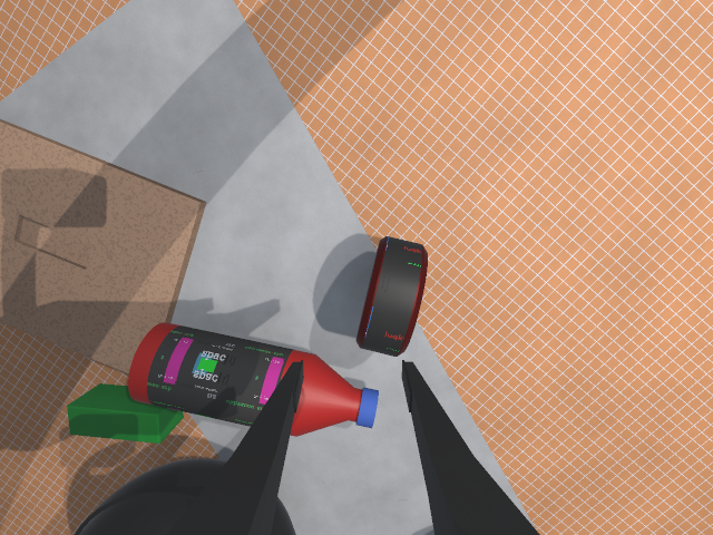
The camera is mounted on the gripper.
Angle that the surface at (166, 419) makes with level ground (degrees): 90
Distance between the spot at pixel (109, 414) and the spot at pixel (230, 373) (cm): 12.9
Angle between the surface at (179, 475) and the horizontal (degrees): 82
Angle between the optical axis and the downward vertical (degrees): 12
